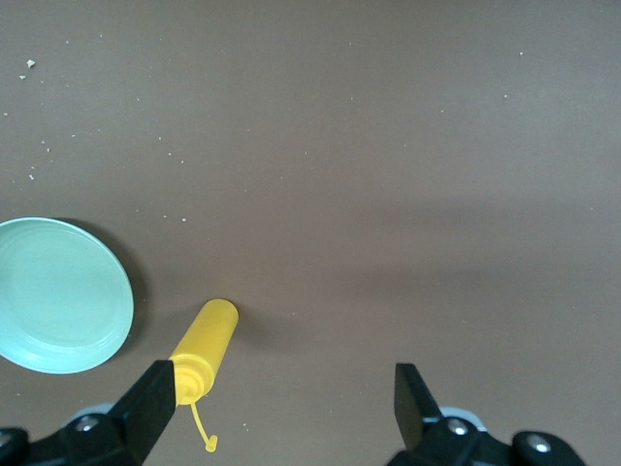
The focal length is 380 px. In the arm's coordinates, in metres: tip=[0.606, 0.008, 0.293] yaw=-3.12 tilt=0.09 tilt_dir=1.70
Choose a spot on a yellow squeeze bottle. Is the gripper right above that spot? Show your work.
Yellow squeeze bottle: at (197, 356)
Where the gripper would land: (299, 234)
Error right in the picture ≈ -0.094 m
Error up in the picture ≈ -0.089 m
Picture right, in the arm's axes = (cos(yaw), sin(yaw)) = (cos(-3.12), sin(-3.12)) = (-1.000, -0.022)
Picture up, in the arm's axes = (-sin(yaw), cos(yaw)) = (0.022, -1.000)
Move = error right × picture right + error up × picture up = -0.094 × (-1.000, -0.022) + (-0.089) × (0.022, -1.000) = (0.092, 0.091) m
Goal = tip + move = (0.606, 0.008) + (0.092, 0.091) = (0.698, 0.099) m
Distance to move = √(0.092² + 0.091²) = 0.129 m
Lined up (within 0.02 m)? 0.129 ≥ 0.02, so no
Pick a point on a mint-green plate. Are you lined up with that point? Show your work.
Mint-green plate: at (65, 290)
Where the gripper would land: (299, 234)
Error right in the picture ≈ -0.289 m
Error up in the picture ≈ -0.067 m
Picture right, in the arm's axes = (cos(yaw), sin(yaw)) = (cos(-3.12), sin(-3.12)) = (-1.000, -0.022)
Picture up, in the arm's axes = (-sin(yaw), cos(yaw)) = (0.022, -1.000)
Move = error right × picture right + error up × picture up = -0.289 × (-1.000, -0.022) + (-0.067) × (0.022, -1.000) = (0.288, 0.073) m
Goal = tip + move = (0.606, 0.008) + (0.288, 0.073) = (0.894, 0.081) m
Distance to move = √(0.288² + 0.073²) = 0.297 m
Lined up (within 0.02 m)? 0.297 ≥ 0.02, so no
